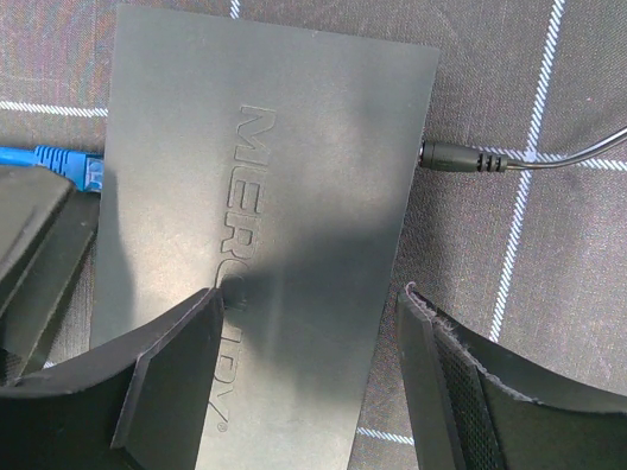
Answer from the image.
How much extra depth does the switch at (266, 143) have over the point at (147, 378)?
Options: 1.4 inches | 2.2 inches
2.2 inches

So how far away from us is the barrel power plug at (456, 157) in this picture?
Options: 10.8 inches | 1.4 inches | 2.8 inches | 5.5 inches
5.5 inches

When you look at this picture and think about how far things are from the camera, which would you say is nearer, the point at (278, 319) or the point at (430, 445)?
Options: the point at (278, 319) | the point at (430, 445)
the point at (430, 445)

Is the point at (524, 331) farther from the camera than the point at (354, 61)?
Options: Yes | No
Yes

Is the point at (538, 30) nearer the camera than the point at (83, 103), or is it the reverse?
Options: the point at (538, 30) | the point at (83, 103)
the point at (538, 30)

